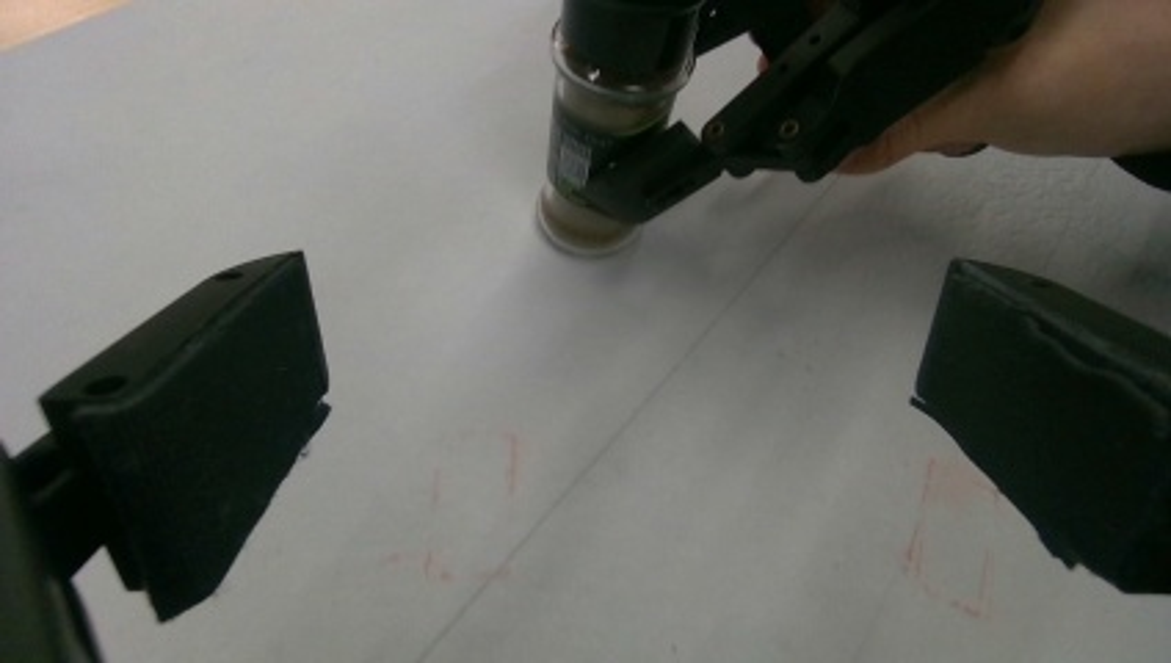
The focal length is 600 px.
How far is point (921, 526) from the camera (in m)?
0.188
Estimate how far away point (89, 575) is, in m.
0.154
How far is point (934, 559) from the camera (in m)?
0.183
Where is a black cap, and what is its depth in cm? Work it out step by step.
Pixel: (631, 34)
Endpoints: (567, 38), (691, 38)
Apparent span = 691 - 567 = 124 px
Actual span ≈ 3.3 cm
Distance from the camera = focal length × actual span / apparent span = 600 × 3.3 / 124 = 16.0 cm
